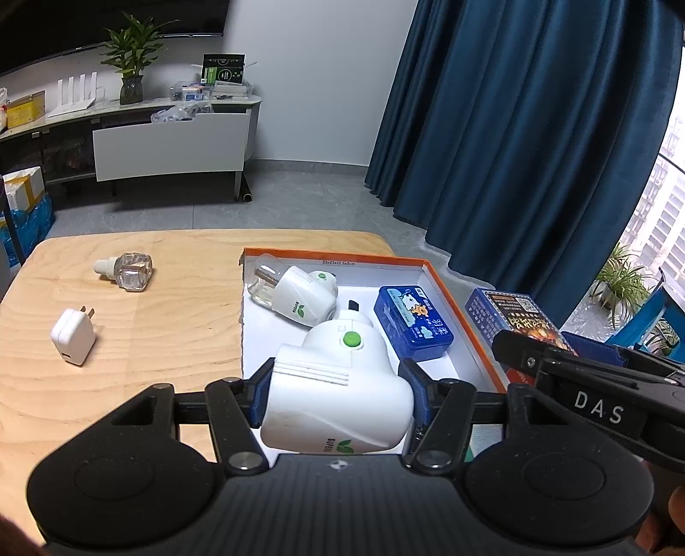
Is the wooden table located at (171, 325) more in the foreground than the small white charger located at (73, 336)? nope
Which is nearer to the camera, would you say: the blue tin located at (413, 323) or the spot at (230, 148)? the blue tin located at (413, 323)
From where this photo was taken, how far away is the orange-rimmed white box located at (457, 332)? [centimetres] around 32.9 centimetres
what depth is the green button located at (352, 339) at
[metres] around 0.132 metres
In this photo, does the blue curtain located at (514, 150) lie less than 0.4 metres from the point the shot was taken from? nope
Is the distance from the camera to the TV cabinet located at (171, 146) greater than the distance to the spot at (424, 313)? yep
